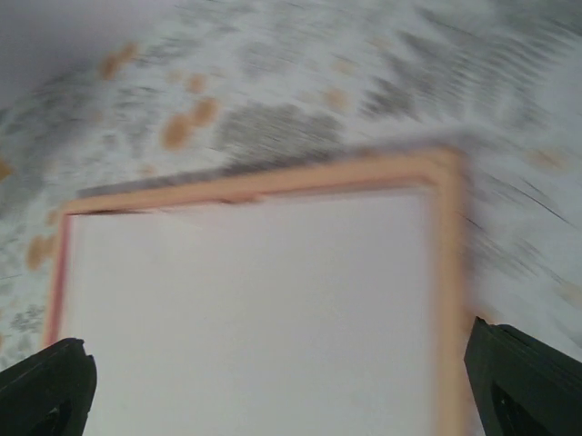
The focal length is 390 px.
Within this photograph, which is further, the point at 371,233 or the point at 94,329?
the point at 94,329

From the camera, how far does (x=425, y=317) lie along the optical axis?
250mm

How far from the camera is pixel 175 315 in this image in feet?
1.167

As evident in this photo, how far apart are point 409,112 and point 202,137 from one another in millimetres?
198

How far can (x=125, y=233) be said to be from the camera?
16.27 inches

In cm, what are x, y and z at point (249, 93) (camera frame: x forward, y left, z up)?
(35.9, 3.9, 11.5)

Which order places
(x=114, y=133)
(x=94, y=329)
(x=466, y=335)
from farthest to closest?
(x=114, y=133) > (x=94, y=329) > (x=466, y=335)

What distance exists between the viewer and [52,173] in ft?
1.690

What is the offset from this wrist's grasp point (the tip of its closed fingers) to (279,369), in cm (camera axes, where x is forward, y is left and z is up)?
(19.8, 0.6, -7.9)

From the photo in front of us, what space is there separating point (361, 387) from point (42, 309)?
417mm

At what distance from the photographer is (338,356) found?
0.272 m

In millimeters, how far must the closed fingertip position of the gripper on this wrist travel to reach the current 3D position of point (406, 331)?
180

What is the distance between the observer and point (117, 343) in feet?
1.275

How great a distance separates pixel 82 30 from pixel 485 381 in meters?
0.558

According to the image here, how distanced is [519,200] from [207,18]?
346 millimetres

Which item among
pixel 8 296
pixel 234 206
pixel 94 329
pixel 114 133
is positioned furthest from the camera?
pixel 8 296

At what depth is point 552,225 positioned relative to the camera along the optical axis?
0.739 ft

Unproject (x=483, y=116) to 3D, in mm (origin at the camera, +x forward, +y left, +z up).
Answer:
(254, -122, 64)

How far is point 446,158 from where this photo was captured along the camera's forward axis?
261 mm

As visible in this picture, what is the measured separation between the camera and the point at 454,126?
0.262 meters

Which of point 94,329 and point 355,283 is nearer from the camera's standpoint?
point 355,283

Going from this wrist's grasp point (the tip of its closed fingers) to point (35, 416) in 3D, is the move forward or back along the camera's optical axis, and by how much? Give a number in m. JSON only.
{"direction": "back", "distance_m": 0.023}

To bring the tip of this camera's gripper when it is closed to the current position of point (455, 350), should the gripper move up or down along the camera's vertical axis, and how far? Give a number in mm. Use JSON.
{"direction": "down", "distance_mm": 45}

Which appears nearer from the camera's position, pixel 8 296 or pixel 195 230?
pixel 195 230

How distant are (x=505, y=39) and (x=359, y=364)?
0.761 feet

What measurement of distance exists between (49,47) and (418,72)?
483mm

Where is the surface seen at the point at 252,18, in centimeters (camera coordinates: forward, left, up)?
(37.5, 3.8, 19.2)
